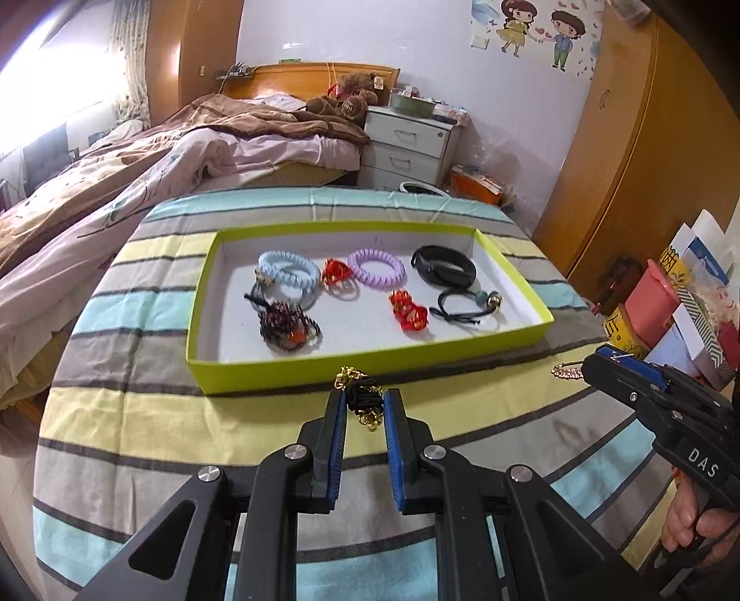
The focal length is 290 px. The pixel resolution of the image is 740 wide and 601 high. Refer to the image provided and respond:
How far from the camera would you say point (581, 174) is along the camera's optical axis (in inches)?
33.22

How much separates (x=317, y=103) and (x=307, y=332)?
141.3cm

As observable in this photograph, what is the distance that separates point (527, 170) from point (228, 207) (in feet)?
5.342

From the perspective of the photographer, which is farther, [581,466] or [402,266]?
[402,266]

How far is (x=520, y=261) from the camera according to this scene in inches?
13.29

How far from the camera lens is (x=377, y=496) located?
0.136 metres

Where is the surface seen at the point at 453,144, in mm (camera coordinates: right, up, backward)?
(435, 901, -1171)

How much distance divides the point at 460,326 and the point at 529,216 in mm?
1641

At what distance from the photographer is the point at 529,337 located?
214mm

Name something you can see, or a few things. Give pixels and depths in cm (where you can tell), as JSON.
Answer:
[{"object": "green tray", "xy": [370, 365], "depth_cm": 17.5}, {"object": "black cord tie", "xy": [467, 308]}, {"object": "dark beaded bracelet", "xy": [287, 326]}, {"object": "light blue coil tie", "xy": [289, 273]}, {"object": "black band", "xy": [444, 271]}, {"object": "purple coil tie", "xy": [377, 268]}]

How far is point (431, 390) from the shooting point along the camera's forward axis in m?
0.189

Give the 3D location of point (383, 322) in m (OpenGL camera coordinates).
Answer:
(0.013, 0.001, -0.221)

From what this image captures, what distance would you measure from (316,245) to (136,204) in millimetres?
488

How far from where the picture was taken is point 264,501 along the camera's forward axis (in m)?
0.057

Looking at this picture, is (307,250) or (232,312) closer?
(232,312)

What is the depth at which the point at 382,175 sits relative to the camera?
48.75 inches

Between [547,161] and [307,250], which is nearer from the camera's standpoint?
[307,250]

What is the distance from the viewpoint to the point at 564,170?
3.581 ft
